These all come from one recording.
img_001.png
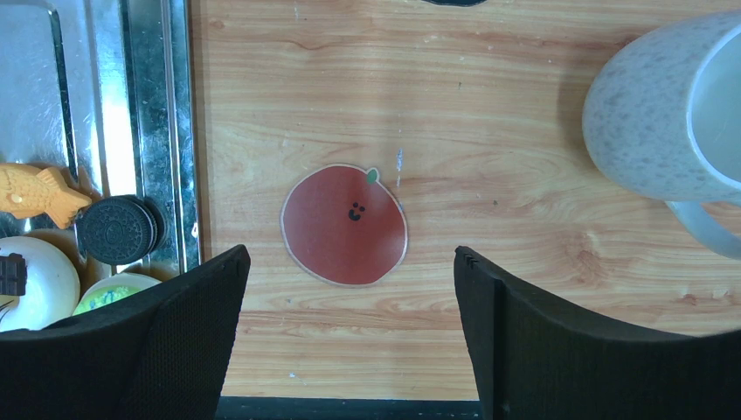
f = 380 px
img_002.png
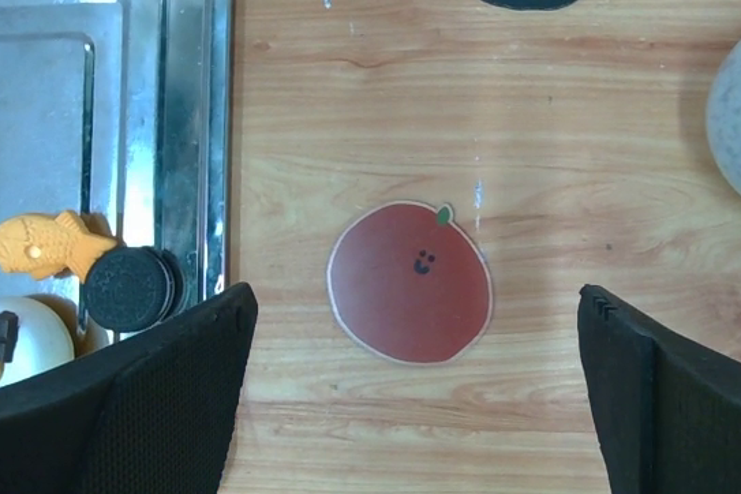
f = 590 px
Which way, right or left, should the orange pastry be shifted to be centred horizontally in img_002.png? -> Right.
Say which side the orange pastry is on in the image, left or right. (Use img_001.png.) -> Left.
